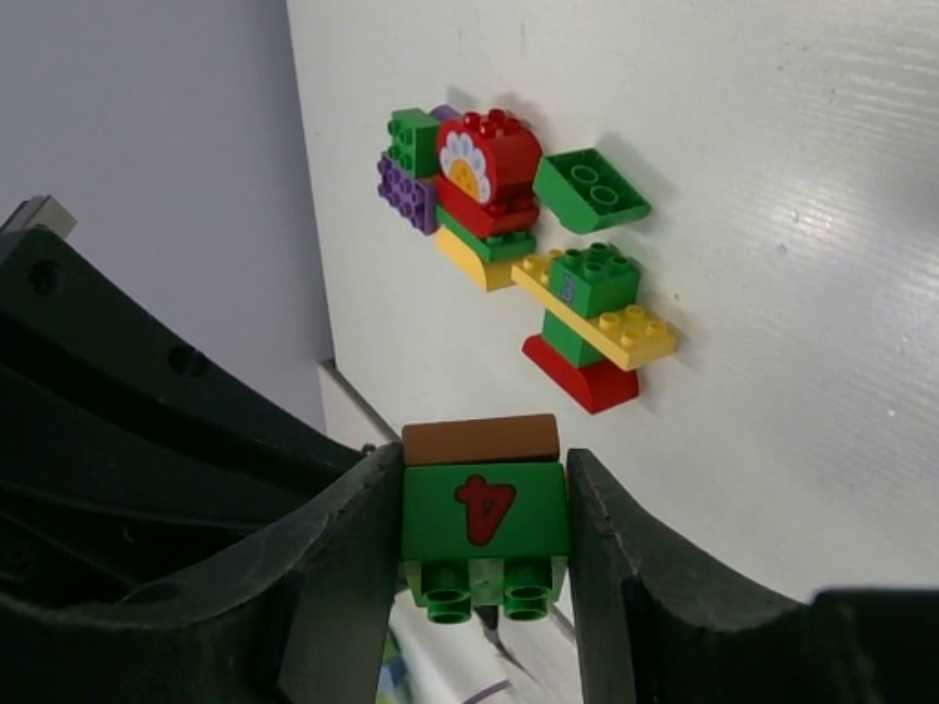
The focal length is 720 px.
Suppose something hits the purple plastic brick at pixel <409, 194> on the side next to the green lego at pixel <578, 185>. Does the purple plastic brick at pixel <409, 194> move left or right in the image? Left
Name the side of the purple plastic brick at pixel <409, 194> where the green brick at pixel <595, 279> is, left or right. Right
